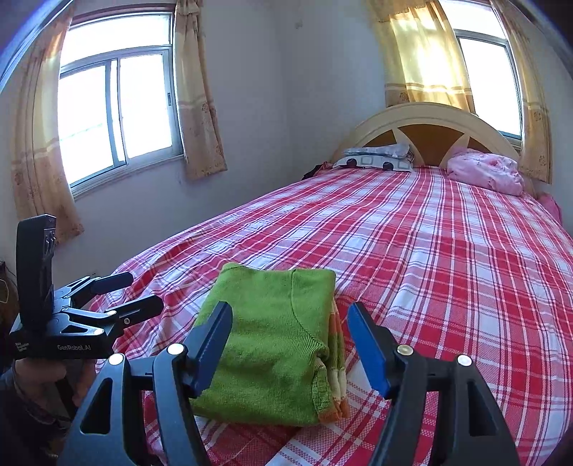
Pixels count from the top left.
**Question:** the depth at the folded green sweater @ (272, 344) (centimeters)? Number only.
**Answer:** 23.5

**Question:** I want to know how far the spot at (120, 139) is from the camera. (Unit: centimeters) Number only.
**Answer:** 100.4

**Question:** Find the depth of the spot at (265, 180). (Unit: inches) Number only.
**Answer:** 77.3

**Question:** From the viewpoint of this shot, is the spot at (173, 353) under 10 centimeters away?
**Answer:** yes

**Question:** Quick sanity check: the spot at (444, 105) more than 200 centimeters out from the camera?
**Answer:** no

